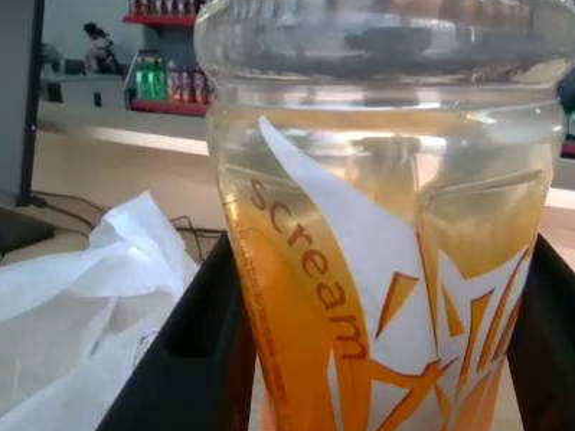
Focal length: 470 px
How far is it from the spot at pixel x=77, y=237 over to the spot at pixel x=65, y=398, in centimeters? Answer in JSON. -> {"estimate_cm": 46.8}
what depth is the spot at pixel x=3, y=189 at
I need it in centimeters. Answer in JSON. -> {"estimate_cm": 56.6}
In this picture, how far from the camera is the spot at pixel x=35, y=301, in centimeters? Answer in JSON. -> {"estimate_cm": 42.6}
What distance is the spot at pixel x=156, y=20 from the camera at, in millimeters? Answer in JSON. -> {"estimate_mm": 2306}
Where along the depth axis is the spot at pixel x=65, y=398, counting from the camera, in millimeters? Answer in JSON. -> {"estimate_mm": 290}
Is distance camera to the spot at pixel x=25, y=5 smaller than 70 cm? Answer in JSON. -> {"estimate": true}
